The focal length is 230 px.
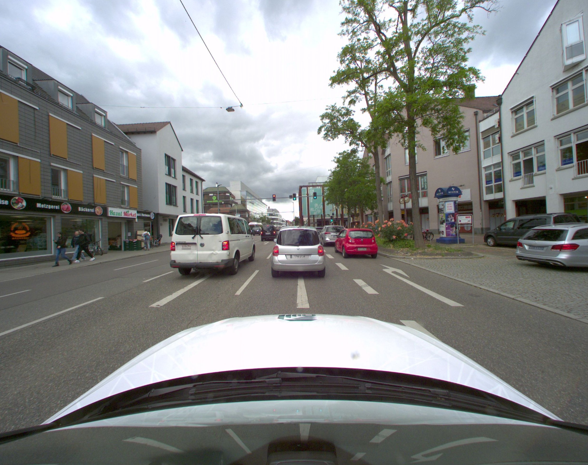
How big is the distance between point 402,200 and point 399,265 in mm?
13454

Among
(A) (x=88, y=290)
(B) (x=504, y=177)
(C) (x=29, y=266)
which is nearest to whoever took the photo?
(A) (x=88, y=290)

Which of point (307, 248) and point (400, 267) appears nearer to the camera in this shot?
point (307, 248)

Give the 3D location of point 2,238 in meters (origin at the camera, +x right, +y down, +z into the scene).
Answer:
(-19.27, 0.37, 15.26)

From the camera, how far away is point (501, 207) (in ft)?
78.0

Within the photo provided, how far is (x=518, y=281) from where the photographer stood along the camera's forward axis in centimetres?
621

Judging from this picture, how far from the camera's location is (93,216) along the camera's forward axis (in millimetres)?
15723

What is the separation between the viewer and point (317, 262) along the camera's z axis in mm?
6764

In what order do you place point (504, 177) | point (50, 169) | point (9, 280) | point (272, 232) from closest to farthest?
point (9, 280)
point (50, 169)
point (504, 177)
point (272, 232)

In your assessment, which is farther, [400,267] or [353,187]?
[353,187]

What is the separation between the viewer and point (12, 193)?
11155mm

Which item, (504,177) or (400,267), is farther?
(504,177)

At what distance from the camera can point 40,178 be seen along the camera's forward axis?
12429 millimetres

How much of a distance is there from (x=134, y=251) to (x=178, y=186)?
11760 millimetres

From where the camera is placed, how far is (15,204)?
1122 centimetres

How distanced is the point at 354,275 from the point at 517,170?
21.0m

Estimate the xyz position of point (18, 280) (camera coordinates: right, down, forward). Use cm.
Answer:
(-1000, 170, 844)

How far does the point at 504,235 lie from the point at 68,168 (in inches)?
1036

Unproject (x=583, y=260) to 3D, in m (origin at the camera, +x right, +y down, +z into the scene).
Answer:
(8.79, 0.85, 7.09)

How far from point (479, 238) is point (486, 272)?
1426cm

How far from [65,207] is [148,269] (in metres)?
9.75

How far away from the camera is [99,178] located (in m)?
16.2

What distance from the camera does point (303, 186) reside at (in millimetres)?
64539
